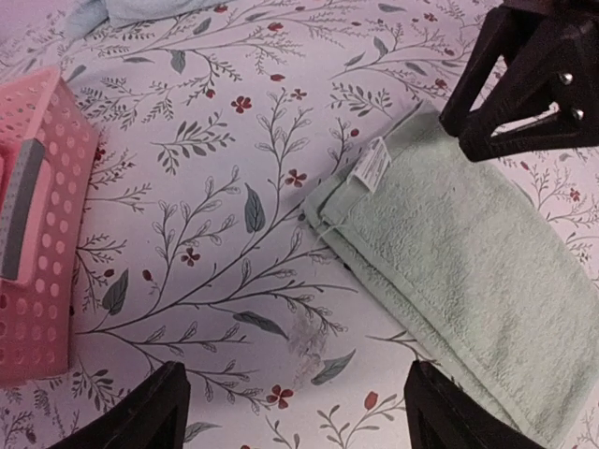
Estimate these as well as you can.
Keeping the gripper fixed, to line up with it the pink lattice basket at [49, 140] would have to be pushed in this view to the right.
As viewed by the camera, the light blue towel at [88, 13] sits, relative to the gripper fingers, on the left.
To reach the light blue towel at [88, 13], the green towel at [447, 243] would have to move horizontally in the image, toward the left.
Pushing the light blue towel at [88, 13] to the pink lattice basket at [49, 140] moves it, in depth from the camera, closer
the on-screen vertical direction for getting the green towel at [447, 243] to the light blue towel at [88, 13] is up
